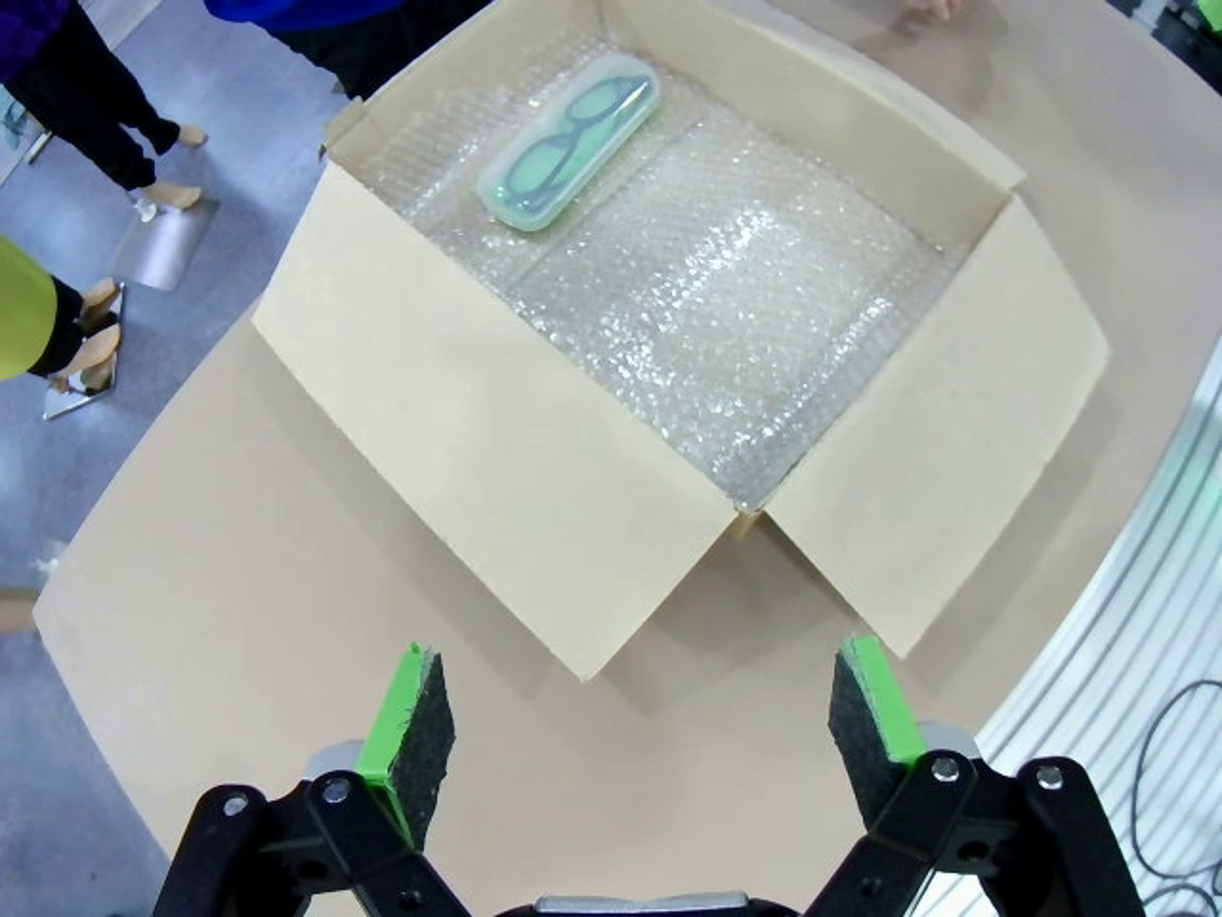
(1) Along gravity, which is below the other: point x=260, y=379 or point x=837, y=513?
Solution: Point x=260, y=379.
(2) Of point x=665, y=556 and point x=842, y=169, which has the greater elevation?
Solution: Point x=665, y=556.
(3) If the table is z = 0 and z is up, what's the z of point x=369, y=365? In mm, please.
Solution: Approx. 69 mm.
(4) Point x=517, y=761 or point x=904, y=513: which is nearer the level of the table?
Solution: Point x=517, y=761.
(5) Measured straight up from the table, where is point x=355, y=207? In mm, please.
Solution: Approx. 96 mm.
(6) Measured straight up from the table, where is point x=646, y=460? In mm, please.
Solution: Approx. 99 mm.
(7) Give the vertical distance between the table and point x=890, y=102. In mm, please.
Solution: Approx. 98 mm.
